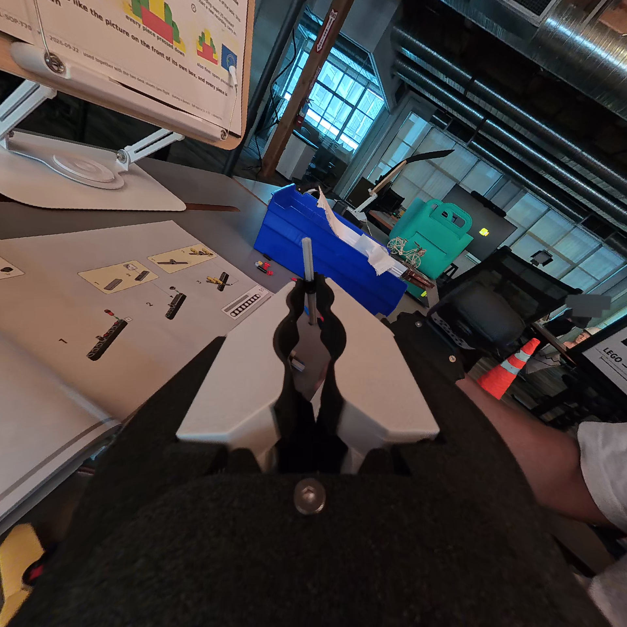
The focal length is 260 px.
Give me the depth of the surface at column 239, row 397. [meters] 0.07 metres
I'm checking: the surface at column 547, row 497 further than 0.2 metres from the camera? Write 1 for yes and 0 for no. 1
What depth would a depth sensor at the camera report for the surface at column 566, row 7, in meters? 2.24 metres
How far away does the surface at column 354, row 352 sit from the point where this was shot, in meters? 0.09 metres
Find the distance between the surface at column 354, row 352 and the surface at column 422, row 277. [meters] 1.14 metres
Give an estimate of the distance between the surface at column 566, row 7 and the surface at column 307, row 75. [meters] 2.73 metres
